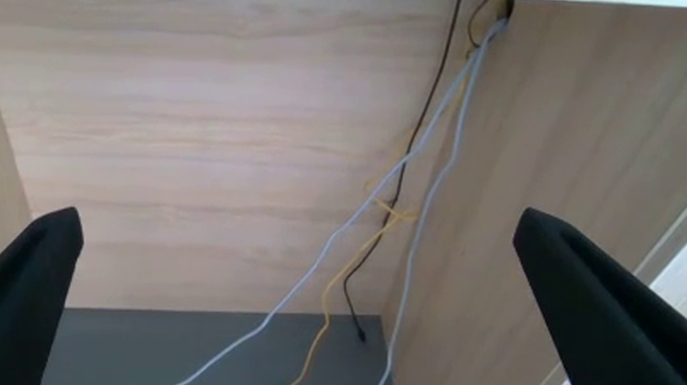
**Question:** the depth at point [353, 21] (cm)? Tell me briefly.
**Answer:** The camera is 87.3 cm from point [353, 21].

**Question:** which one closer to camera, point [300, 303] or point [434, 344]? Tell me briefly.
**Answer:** Point [434, 344] sits closer.

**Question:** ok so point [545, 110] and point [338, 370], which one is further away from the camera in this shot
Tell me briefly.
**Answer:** Point [338, 370] sits farther back.

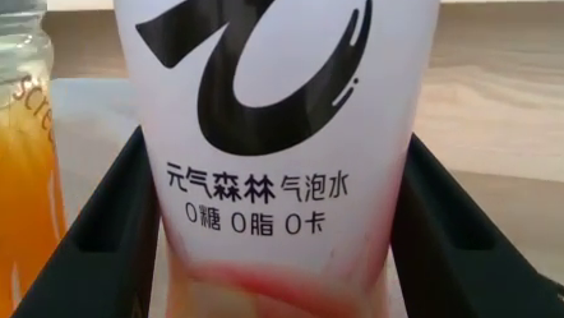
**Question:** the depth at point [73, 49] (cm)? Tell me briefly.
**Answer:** The camera is 49.4 cm from point [73, 49].

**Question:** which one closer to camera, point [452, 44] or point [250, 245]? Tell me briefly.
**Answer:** Point [250, 245] sits closer.

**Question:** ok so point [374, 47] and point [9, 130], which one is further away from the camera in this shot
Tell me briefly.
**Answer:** Point [9, 130] sits farther back.

